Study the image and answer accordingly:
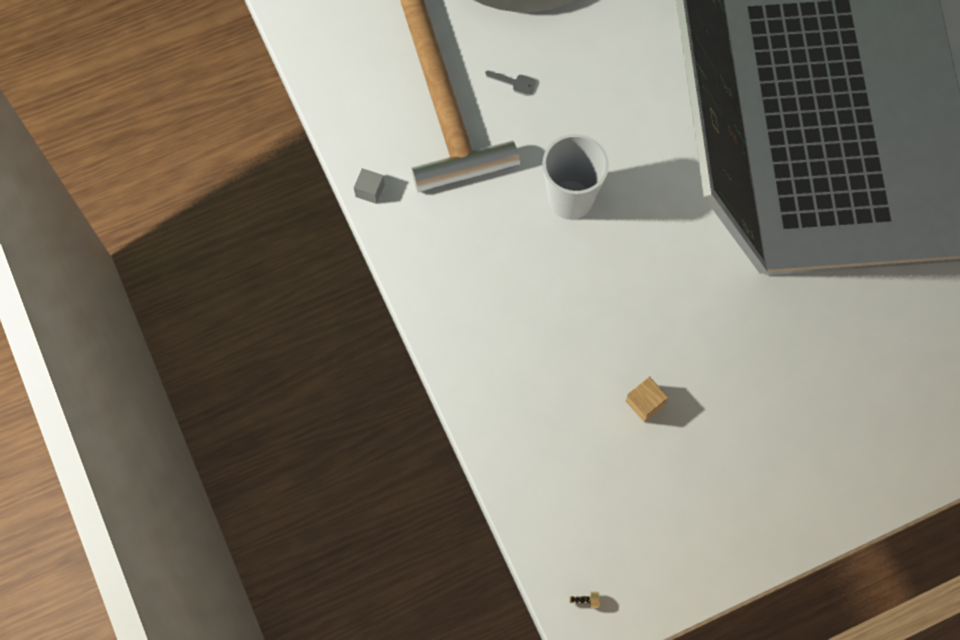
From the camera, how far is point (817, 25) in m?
1.507

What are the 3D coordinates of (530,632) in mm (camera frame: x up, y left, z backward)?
(-425, -69, -1903)

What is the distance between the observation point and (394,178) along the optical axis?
4.795ft

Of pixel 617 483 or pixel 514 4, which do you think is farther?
pixel 514 4

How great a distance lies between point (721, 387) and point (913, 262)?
0.785 ft

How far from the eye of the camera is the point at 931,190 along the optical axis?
56.79 inches

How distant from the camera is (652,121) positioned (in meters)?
1.483

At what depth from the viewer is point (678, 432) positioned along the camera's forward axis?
1.369 metres

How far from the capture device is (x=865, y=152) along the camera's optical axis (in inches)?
57.33

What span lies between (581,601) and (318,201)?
988 mm

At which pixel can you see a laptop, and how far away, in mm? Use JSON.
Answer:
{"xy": [827, 129], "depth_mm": 1465}

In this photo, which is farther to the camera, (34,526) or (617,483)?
(34,526)

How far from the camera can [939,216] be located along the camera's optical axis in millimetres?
1433

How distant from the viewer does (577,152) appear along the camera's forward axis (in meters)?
1.408

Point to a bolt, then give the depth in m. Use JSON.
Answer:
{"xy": [587, 599], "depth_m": 1.304}

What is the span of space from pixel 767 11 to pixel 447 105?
36.5 centimetres

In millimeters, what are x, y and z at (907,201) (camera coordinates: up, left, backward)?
(122, -439, -1438)

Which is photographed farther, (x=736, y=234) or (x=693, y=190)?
(x=693, y=190)

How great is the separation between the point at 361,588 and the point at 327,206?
0.578 metres
